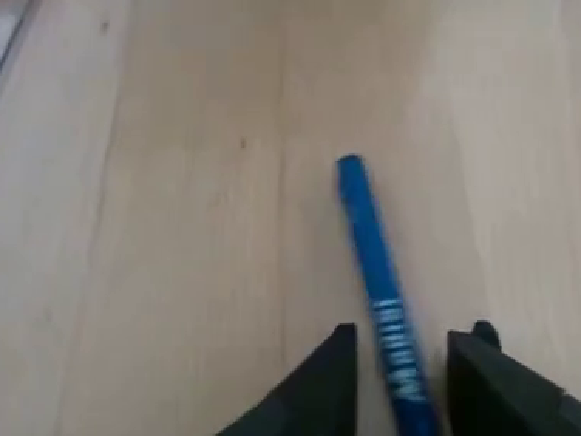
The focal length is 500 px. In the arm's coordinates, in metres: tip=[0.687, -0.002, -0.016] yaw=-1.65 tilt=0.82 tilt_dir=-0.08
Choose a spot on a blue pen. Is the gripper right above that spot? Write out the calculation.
Blue pen: at (390, 340)
Going straight down, the gripper lands at: (405, 362)
Gap right in the image ~ -0.005 m
Gap up in the image ~ -0.004 m
Image right, in the arm's axes = (cos(yaw), sin(yaw)) = (cos(-1.65), sin(-1.65)) = (-0.079, -0.997)
Image up, in the arm's axes = (-sin(yaw), cos(yaw)) = (0.997, -0.079)
Move = gap right * image right + gap up * image up = -0.005 * (-0.079, -0.997) + (-0.004) * (0.997, -0.079) = (-0.004, 0.005) m
Goal = tip + move = (0.687, -0.002) + (-0.004, 0.005) = (0.683, 0.003) m
Length of the move = sqrt((-0.004)**2 + 0.005**2) = 0.006 m
Lined up (within 0.02 m)? 0.006 < 0.02, so yes
